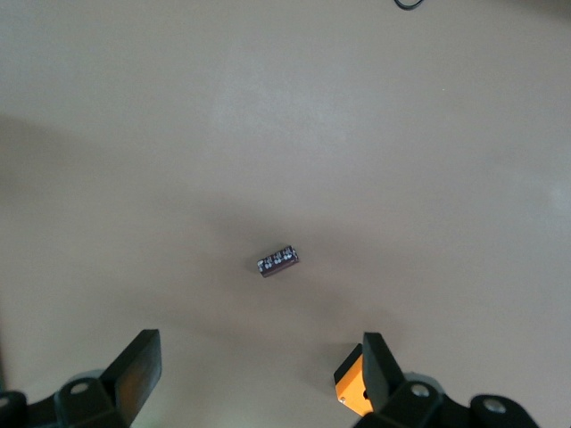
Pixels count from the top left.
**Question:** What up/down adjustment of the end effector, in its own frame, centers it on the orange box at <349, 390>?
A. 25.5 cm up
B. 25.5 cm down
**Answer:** B

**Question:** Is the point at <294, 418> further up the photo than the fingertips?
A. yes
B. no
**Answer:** B

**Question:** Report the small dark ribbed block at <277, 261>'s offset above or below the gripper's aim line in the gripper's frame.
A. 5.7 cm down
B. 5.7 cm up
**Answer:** A

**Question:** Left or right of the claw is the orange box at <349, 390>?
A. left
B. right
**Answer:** B

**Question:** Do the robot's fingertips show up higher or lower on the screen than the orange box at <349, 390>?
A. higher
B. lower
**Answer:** A

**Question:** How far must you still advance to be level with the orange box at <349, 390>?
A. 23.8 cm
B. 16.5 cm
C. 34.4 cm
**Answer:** C

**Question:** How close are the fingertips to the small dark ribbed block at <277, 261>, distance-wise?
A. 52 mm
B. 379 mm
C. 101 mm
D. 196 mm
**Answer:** B

